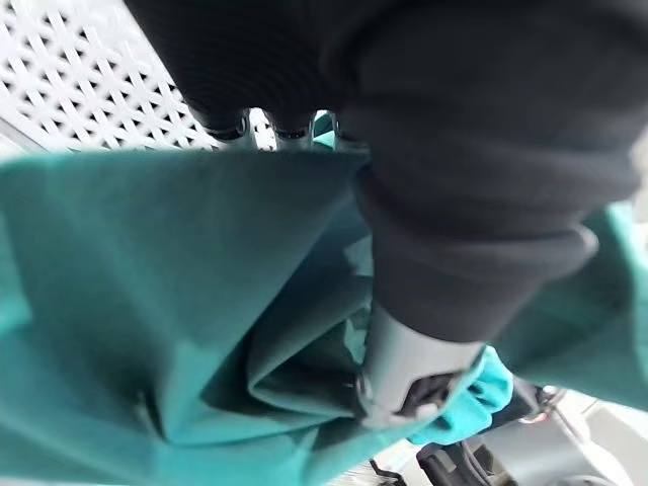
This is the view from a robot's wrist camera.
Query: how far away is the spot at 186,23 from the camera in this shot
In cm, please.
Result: Close to 6.3 cm.
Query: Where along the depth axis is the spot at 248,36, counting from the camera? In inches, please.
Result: The depth is 2.5 in.
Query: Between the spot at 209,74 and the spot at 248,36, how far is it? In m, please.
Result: roughly 0.018 m
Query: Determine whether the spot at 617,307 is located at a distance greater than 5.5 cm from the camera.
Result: Yes
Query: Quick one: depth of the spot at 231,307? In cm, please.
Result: 10.4 cm.
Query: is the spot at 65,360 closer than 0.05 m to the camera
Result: No
